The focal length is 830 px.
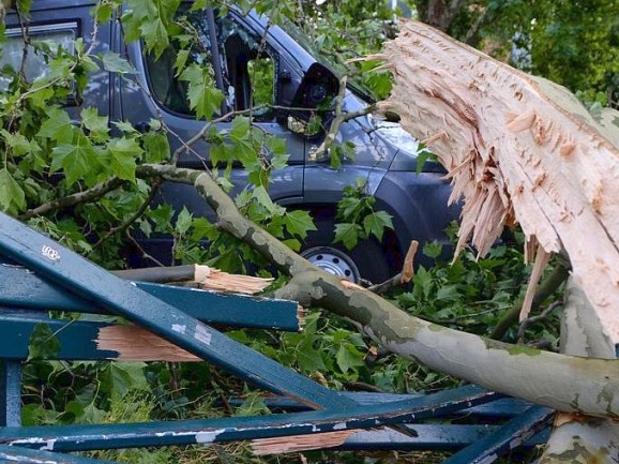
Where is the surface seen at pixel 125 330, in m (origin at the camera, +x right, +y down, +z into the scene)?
(-0.46, 0.25, 2.05)

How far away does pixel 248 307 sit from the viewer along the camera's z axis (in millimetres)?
2178

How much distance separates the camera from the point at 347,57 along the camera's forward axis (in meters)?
5.05

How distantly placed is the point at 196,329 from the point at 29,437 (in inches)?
18.5

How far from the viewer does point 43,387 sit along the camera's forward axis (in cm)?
288

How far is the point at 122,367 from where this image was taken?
2471 mm

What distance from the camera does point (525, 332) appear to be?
3456 mm

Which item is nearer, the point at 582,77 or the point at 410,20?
the point at 410,20

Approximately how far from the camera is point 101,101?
16.3ft

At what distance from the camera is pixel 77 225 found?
12.8 ft

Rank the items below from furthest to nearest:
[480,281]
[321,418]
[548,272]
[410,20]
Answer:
[480,281] > [548,272] > [410,20] > [321,418]

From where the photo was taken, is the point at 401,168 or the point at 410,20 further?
the point at 401,168

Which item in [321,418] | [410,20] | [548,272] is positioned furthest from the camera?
[548,272]

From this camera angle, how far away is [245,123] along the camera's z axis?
330cm

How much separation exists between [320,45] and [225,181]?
1.93 metres

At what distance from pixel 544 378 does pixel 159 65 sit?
377 cm

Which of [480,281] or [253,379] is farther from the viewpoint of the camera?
[480,281]

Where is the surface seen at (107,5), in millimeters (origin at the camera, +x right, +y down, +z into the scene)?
(-813, -910, 3327)

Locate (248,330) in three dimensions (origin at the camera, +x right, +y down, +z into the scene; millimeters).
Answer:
(-232, 378, 3162)

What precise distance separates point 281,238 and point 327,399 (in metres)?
1.41

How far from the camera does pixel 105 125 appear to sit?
2866 millimetres

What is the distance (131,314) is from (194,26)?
3180mm

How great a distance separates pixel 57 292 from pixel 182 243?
164cm
